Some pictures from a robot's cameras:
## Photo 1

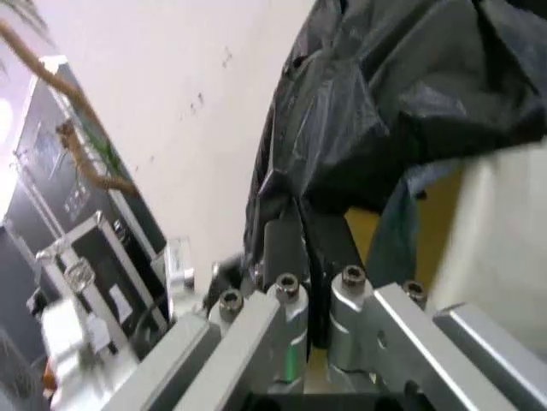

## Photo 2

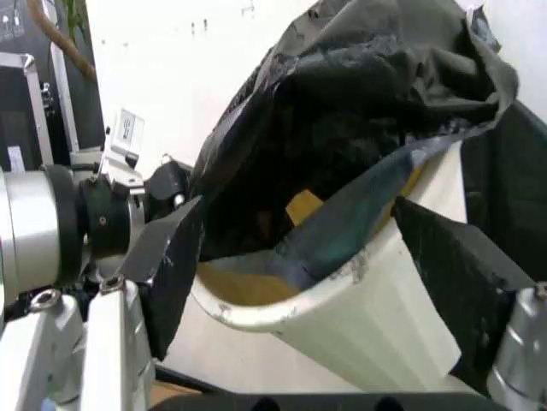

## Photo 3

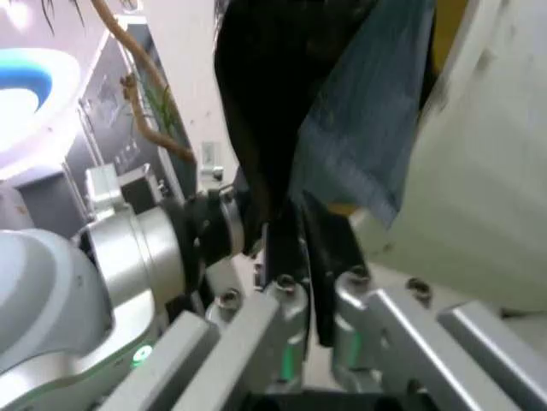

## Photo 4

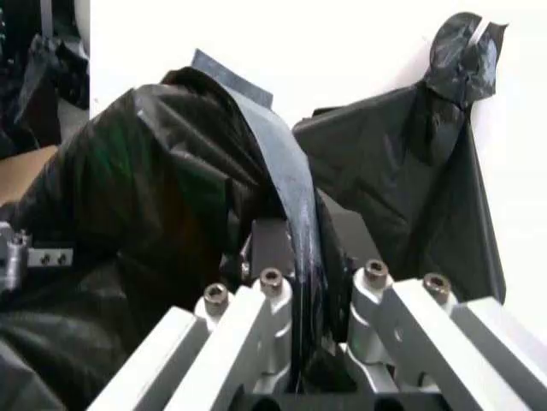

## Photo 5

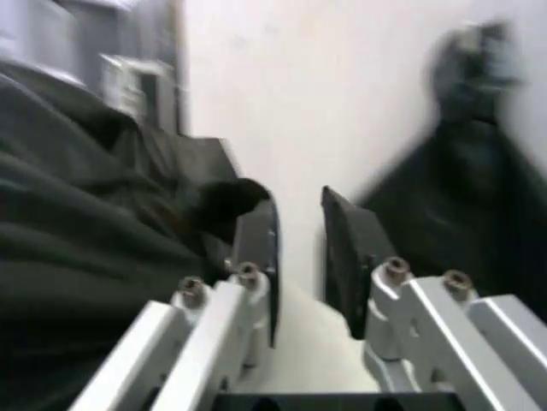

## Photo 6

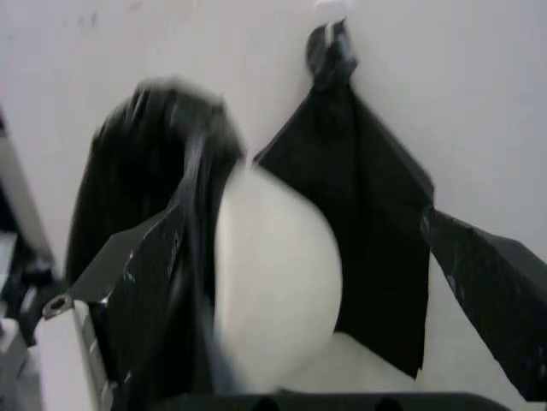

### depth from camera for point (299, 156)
From where the picture was taken, point (299, 156) is about 0.440 meters away.

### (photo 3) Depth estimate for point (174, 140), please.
Point (174, 140) appears at a camera distance of 1.378 meters.

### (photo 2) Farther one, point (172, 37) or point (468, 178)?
Measured from the camera, the farther of point (172, 37) and point (468, 178) is point (172, 37).

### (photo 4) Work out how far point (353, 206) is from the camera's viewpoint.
The camera sees point (353, 206) at a depth of 0.379 meters.

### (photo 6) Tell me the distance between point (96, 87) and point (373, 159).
distance from point (96, 87) to point (373, 159) is roughly 0.532 meters

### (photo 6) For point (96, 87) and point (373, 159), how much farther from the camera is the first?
Taking point (373, 159) as the reference, point (96, 87) is farther away by 0.154 meters.

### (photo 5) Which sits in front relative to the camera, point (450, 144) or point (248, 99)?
Depth-wise, of point (450, 144) and point (248, 99), the nearer is point (450, 144).

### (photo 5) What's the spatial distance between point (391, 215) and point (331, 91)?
The distance of point (391, 215) from point (331, 91) is about 0.171 meters.

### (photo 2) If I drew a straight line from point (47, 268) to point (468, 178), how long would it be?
Measured in 3D, the distance from point (47, 268) to point (468, 178) is 0.467 meters.

